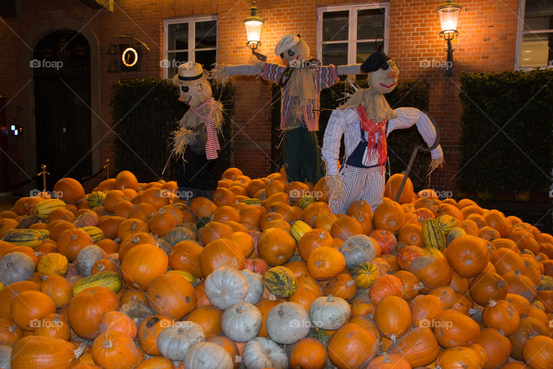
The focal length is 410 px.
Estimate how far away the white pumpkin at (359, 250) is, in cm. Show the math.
Endpoints: (344, 259), (378, 244)
Actual size ≈ 23.5 cm
Apparent size = sqrt((378 - 344)^2 + (259 - 244)^2) = 37 px
Depth = focal length * actual size / apparent size = 410 * 23.5 / 37 = 260.4 cm
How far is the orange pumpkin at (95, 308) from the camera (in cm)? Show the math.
Endpoints: (109, 288), (75, 333)
Actual size ≈ 28.8 cm
Apparent size = sqrt((109 - 75)^2 + (333 - 288)^2) = 56 px
Depth = focal length * actual size / apparent size = 410 * 28.8 / 56 = 210.9 cm
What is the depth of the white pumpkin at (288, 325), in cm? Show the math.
Endpoints: (265, 323), (311, 323)
Actual size ≈ 23.1 cm
Apparent size = 311 - 265 = 46 px
Depth = focal length * actual size / apparent size = 410 * 23.1 / 46 = 205.9 cm
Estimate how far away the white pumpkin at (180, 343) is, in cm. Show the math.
Endpoints: (162, 355), (196, 323)
Actual size ≈ 22.3 cm
Apparent size = sqrt((196 - 162)^2 + (355 - 323)^2) = 47 px
Depth = focal length * actual size / apparent size = 410 * 22.3 / 47 = 194.5 cm
